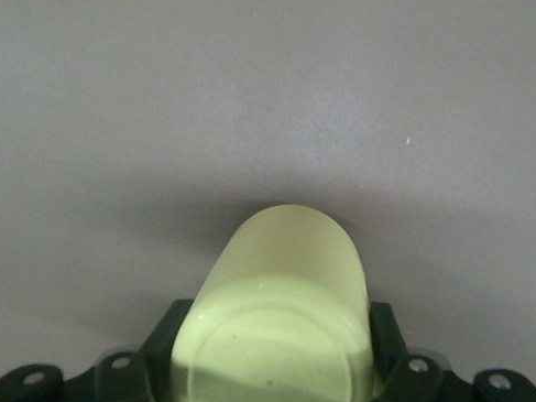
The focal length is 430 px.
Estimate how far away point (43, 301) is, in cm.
20.2
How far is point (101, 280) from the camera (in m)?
0.202
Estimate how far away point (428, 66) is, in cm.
20.3
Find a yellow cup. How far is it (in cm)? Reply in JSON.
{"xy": [272, 352], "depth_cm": 11.1}
